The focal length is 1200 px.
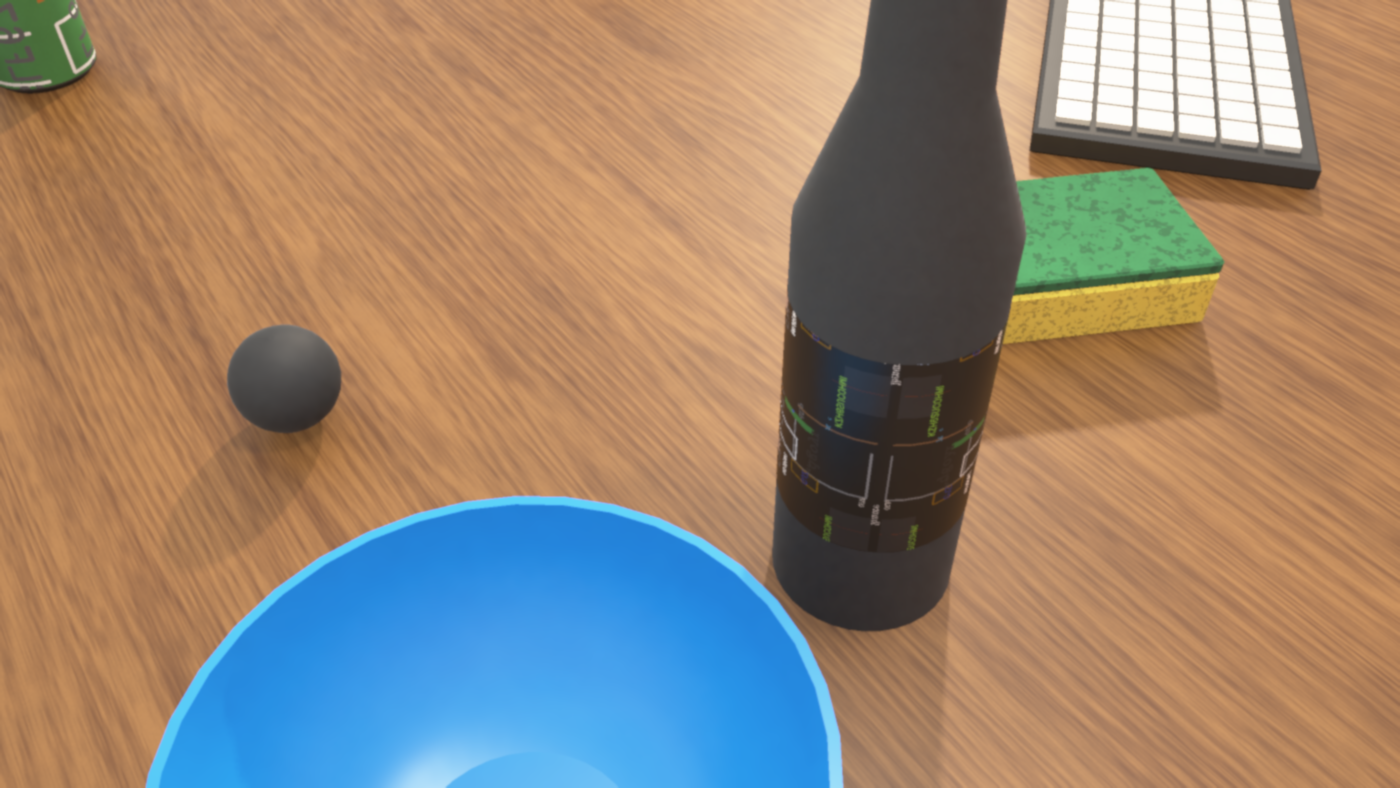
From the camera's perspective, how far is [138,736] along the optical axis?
0.357m

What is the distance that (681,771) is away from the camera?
33.7 cm

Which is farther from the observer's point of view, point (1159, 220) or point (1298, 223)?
point (1298, 223)

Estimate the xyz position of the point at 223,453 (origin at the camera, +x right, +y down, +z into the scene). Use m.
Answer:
(-0.175, 0.022, 0.441)

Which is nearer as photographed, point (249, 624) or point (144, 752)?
point (249, 624)

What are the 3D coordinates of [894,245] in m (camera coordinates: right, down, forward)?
(0.046, -0.035, 0.284)

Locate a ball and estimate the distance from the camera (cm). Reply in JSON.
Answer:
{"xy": [284, 378], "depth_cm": 42.2}

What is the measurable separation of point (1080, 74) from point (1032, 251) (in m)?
0.178

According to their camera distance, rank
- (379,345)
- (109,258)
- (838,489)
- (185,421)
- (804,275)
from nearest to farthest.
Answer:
(804,275) → (838,489) → (185,421) → (379,345) → (109,258)

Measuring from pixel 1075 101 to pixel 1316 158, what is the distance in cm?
11.2

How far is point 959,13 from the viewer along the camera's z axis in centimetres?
25.5

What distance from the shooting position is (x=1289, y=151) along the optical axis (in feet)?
1.831

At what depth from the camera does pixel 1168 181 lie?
566 millimetres

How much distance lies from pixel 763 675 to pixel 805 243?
4.56 inches

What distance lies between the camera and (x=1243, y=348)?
48.0 cm

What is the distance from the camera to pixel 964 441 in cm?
33.3

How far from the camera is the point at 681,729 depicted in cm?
34.2

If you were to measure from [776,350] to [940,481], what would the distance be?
153 mm
